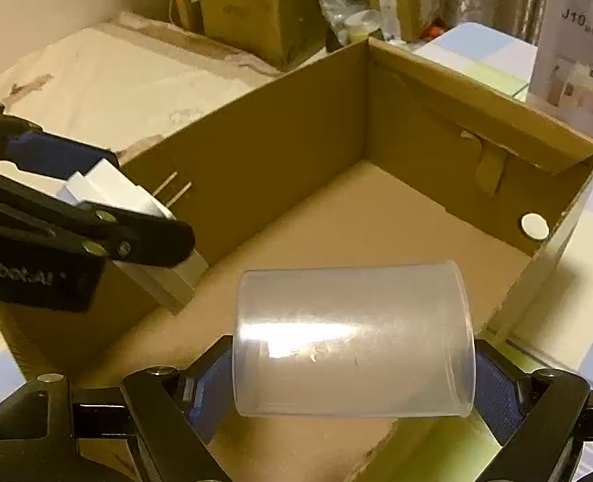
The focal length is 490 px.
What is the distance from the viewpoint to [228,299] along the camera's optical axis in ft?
1.23

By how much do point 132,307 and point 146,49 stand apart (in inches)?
44.70

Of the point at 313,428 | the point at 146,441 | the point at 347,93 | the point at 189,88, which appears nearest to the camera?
the point at 146,441

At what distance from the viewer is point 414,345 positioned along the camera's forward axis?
0.411ft

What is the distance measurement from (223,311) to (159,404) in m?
0.29

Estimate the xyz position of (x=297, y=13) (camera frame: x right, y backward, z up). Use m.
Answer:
(-0.009, -1.135, 0.553)

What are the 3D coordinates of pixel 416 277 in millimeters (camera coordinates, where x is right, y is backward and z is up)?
(33, -137, -10)

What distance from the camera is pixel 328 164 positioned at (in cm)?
43.8

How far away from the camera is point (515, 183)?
346 millimetres

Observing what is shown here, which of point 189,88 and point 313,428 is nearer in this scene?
point 313,428

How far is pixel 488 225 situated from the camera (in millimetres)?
391

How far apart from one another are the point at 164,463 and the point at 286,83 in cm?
31.9

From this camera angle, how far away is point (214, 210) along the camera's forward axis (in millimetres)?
364

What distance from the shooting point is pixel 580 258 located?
376 millimetres

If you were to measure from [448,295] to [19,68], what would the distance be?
1.58 metres

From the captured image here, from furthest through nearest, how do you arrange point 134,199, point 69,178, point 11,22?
1. point 11,22
2. point 69,178
3. point 134,199

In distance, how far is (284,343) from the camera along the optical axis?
0.13 meters

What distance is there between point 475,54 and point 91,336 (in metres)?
0.57

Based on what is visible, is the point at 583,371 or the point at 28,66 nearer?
the point at 583,371

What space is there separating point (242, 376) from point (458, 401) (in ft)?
0.19

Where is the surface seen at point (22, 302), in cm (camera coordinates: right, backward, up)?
(-7.2, -11.7, -1.6)

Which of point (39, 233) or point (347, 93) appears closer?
point (39, 233)

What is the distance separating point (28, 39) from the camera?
1.32 meters
